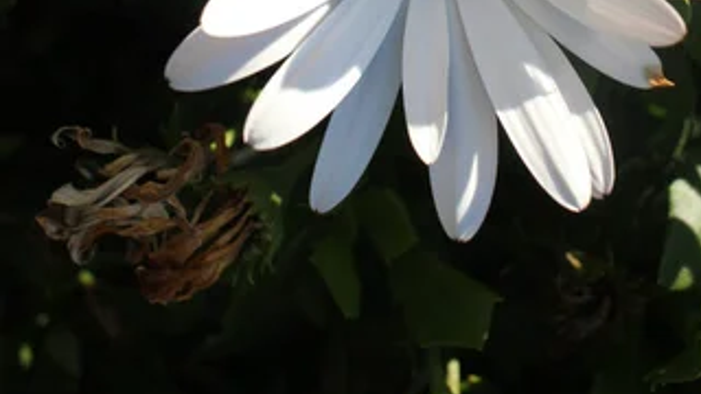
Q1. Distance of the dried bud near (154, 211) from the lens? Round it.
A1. 25 cm.

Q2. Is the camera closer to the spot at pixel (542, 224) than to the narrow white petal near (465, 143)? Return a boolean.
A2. False

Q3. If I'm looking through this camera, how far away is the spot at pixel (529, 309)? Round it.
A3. 33 cm.

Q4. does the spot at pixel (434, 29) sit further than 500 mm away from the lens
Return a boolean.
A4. False

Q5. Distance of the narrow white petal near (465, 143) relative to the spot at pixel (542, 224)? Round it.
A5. 8 cm.

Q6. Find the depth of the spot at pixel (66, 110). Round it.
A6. 33 cm.

